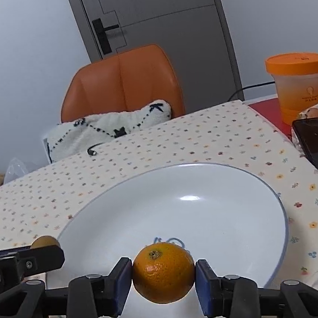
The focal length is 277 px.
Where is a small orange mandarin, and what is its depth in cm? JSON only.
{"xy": [163, 272], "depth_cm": 12.4}
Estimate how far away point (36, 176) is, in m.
0.545
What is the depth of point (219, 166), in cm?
27.8
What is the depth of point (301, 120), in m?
0.353
